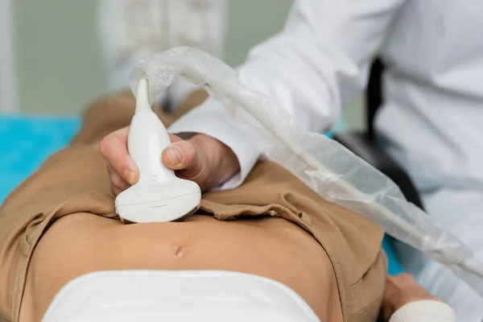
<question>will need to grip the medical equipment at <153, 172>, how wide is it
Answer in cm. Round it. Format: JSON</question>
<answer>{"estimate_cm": 6}</answer>
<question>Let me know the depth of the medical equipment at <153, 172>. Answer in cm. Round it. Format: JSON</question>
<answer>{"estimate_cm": 74}</answer>
